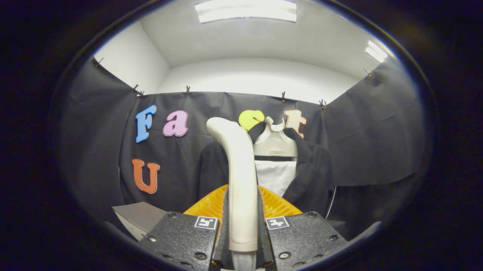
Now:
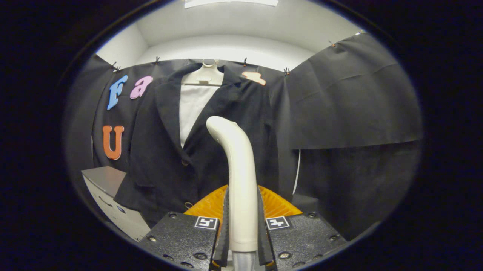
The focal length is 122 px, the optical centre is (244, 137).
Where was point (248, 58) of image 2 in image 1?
[286, 92]
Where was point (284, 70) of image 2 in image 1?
[320, 102]
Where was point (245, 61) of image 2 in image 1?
[283, 95]
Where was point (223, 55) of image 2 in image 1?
[259, 88]
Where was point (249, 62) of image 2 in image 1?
[288, 97]
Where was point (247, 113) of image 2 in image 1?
[324, 182]
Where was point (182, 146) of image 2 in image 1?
hidden
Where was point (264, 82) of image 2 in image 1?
[305, 120]
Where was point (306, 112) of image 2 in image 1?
[347, 152]
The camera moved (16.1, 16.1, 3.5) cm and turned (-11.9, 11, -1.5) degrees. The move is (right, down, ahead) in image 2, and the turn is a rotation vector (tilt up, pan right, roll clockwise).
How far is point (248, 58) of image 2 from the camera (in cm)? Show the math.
Same point in image 1: (286, 92)
Lens distortion: too large to triangulate
Estimated depth ~ 86.9 cm
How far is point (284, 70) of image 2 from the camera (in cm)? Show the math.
Same point in image 1: (320, 102)
Lens distortion: too large to triangulate
Estimated depth ~ 90.3 cm
